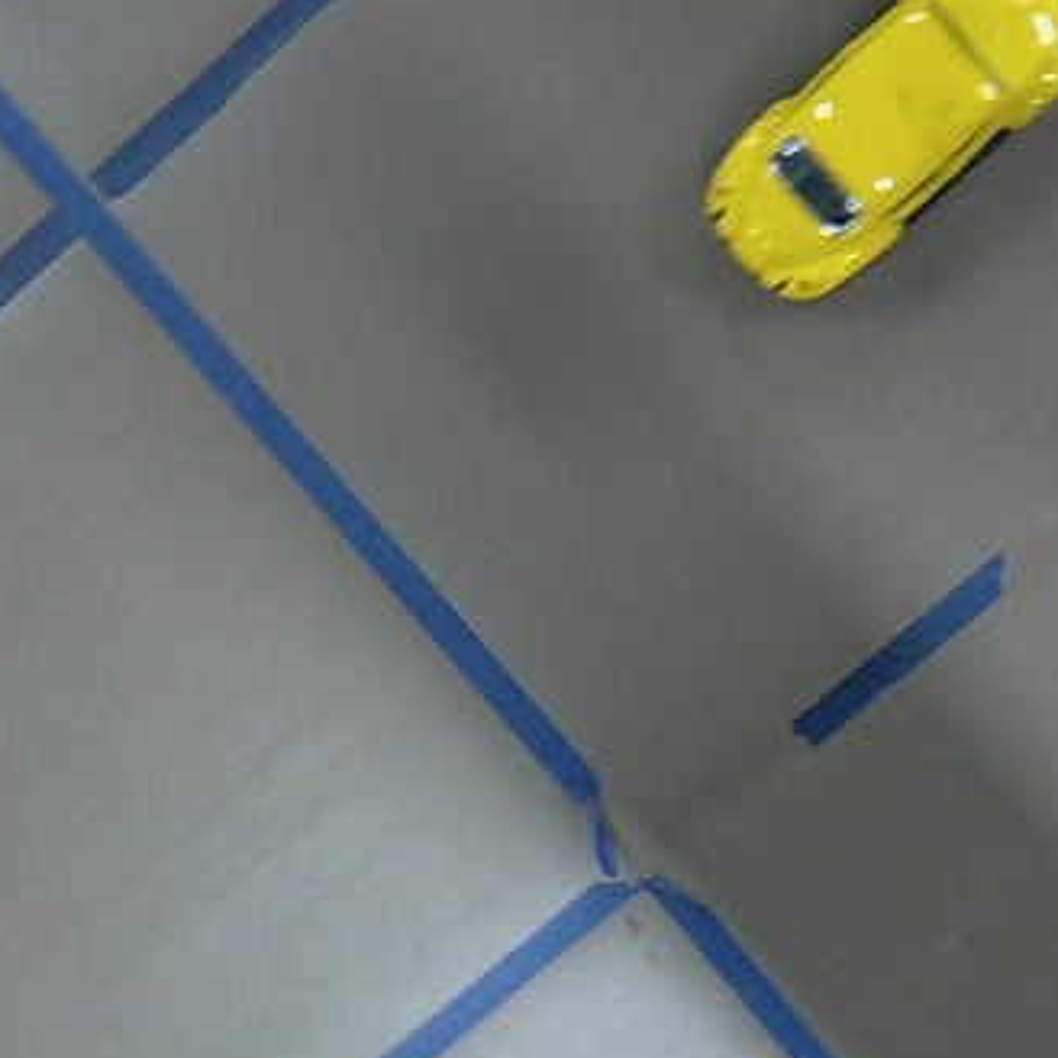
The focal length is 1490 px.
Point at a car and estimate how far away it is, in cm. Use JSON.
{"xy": [908, 111], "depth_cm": 37.8}
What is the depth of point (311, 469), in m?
0.42
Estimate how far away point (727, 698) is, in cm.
42.3
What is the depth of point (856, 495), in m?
0.42
